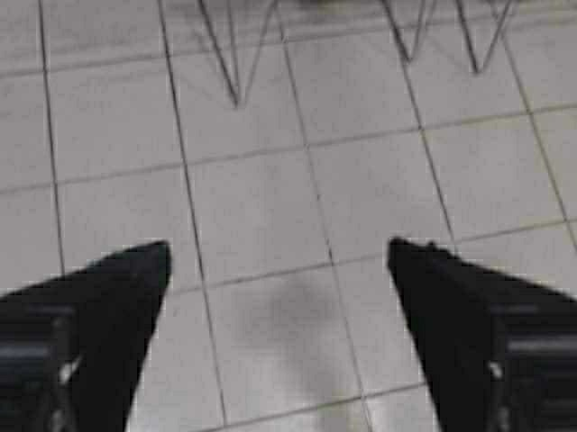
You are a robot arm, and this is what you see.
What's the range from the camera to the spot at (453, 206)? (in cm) About 134.1 centimeters from the camera.
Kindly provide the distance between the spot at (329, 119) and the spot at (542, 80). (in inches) I'd say 21.4 inches.
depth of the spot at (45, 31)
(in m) Roughly 1.381 meters from the viewpoint.
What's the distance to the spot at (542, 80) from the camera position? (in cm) The spot at (542, 80) sits about 146.1 centimeters away.
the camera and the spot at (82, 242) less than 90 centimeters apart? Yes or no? No
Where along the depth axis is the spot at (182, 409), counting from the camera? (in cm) I'd estimate 117.3 centimeters.
